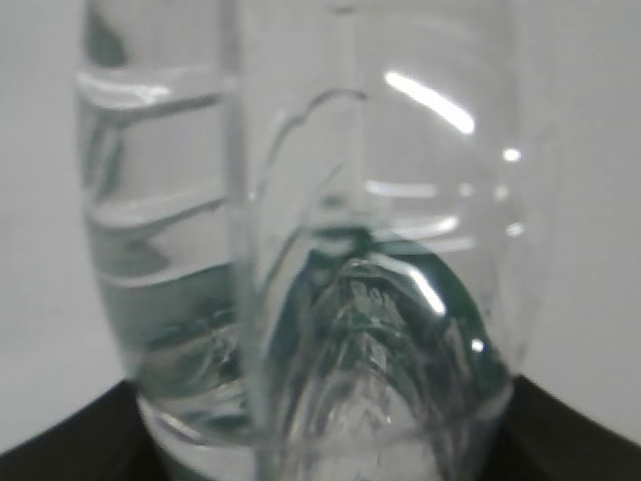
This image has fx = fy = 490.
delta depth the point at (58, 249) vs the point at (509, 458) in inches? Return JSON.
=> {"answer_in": 9.0}
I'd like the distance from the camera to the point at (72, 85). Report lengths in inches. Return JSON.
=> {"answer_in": 11.7}
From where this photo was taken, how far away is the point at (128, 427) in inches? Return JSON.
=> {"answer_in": 2.8}
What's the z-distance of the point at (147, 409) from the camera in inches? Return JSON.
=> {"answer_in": 3.1}
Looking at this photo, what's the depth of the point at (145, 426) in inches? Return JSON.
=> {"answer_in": 2.8}
